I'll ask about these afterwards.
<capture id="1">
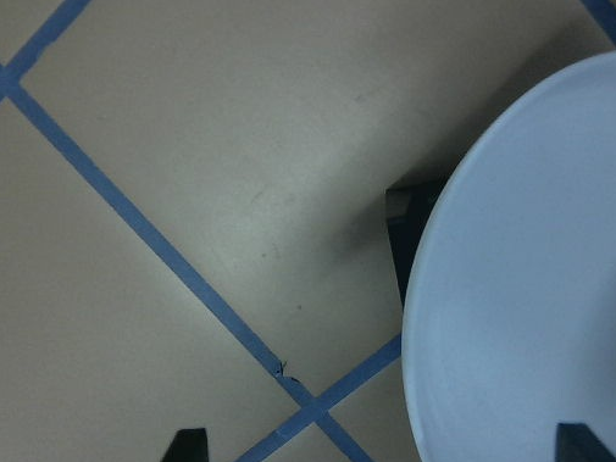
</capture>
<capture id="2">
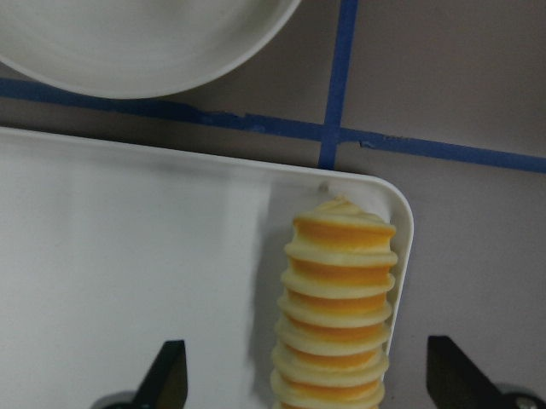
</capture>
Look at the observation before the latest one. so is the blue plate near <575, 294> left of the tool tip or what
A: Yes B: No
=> B
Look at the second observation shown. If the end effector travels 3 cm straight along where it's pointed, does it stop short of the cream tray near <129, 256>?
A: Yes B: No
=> A
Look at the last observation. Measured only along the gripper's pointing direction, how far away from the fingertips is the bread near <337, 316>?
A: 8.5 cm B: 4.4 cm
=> B
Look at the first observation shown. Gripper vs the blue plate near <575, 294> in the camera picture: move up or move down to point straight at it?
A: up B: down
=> A
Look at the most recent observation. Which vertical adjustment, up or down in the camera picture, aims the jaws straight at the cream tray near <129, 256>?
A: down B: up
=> B
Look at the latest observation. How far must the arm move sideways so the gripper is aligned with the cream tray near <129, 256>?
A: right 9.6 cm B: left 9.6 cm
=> B
